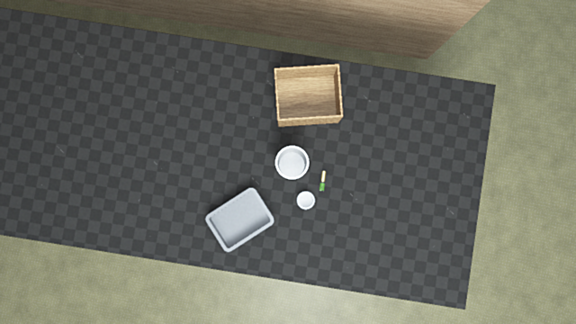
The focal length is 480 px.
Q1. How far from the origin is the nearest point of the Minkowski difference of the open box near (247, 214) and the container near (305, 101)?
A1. about 15 cm

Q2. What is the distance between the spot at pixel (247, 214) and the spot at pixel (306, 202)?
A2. about 14 cm

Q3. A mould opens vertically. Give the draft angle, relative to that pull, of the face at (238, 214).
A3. about 90 deg

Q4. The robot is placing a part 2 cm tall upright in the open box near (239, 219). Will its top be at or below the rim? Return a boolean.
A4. true

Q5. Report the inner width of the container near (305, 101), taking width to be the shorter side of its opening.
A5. about 10 cm

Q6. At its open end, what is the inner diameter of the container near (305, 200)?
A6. about 3 cm

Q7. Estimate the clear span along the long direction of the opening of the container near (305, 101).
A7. about 13 cm

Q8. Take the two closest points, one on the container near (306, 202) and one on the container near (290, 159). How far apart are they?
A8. about 3 cm

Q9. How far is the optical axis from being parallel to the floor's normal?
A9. about 3 deg

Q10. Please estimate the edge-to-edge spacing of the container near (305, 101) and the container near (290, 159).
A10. about 6 cm

